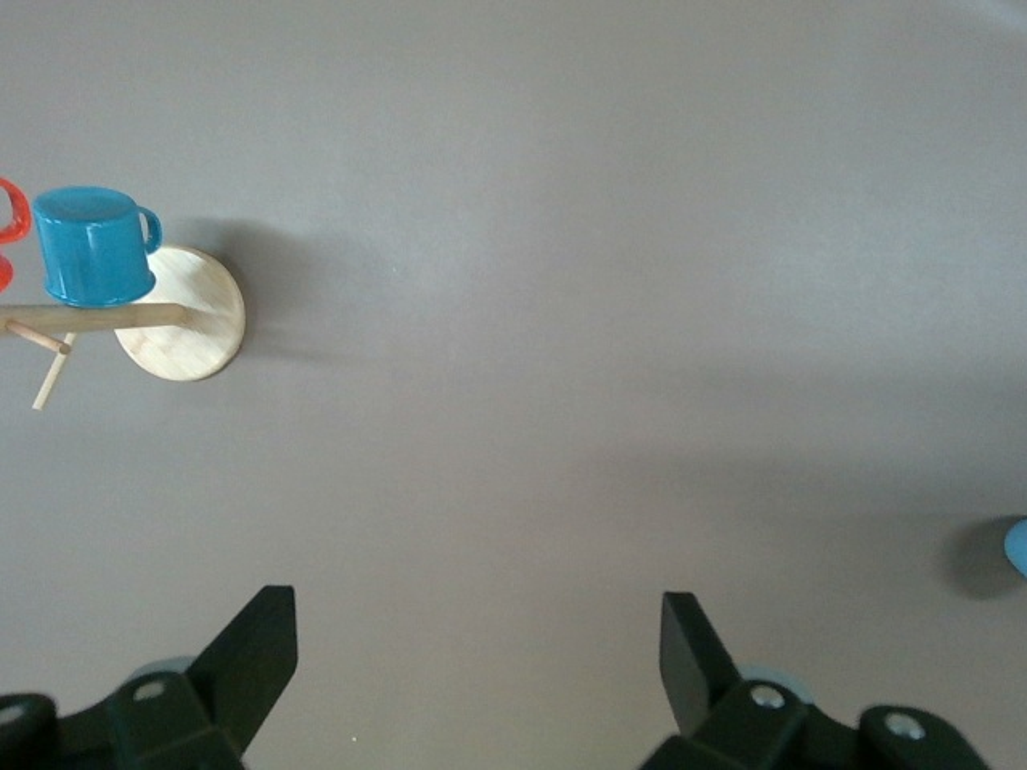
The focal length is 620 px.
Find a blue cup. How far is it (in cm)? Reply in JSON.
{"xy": [93, 244], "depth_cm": 44.7}
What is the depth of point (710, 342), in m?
0.584
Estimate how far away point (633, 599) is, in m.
0.627
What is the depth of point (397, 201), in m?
0.580
